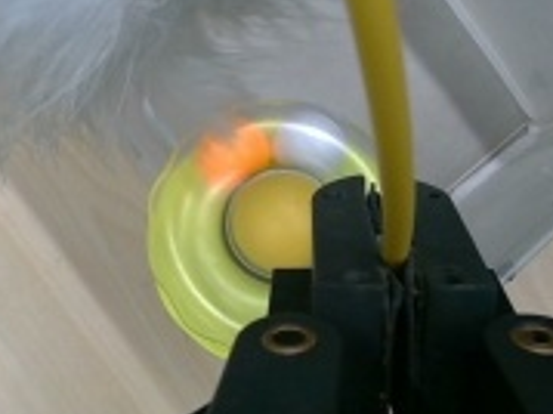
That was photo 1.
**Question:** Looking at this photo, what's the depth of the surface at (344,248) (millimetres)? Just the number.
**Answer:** 92

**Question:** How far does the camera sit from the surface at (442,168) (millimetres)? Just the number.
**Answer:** 512

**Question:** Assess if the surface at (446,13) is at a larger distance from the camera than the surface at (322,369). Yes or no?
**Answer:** Yes.

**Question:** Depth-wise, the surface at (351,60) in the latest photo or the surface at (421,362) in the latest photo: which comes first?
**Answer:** surface at (421,362) in the latest photo

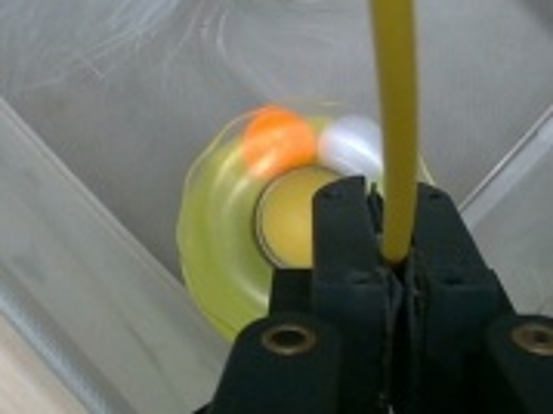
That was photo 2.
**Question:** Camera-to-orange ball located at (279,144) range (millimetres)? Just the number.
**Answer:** 177

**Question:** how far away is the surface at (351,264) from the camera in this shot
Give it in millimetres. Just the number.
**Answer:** 88

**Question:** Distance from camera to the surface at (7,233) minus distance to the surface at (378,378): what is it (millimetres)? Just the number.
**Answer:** 92

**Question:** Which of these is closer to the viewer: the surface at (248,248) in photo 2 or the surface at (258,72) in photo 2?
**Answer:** surface at (248,248) in photo 2

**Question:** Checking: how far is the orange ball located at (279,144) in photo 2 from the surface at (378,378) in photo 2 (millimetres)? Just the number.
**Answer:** 100

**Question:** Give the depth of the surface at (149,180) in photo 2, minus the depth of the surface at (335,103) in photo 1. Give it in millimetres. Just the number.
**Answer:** -177

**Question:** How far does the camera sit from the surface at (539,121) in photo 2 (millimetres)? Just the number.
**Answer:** 326

